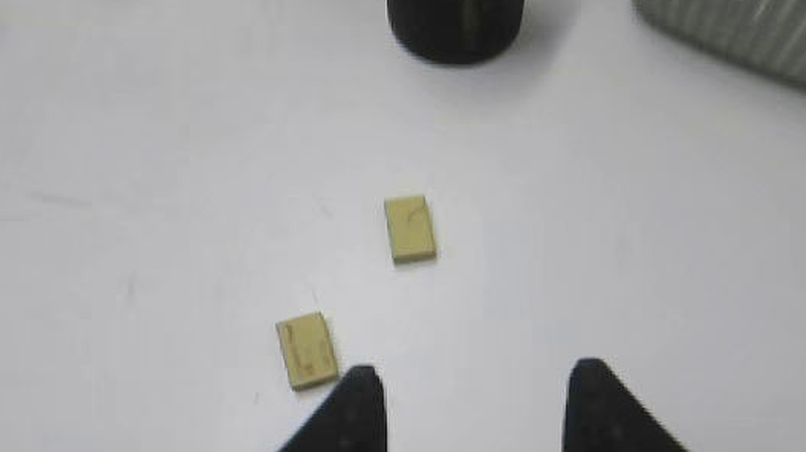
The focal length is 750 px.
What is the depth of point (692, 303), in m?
0.36
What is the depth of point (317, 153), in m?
0.39
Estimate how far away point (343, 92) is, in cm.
41.3
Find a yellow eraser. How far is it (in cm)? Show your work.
Position in the image: (305, 336)
Edges: (298, 318), (316, 383)
Size in the image = √((316 − 298)² + (383 − 318)²) = 67 px
True size ≈ 3.2 cm
Distance from the camera = focal length × true size / size in the image = 750 × 3.2 / 67 = 35.8 cm
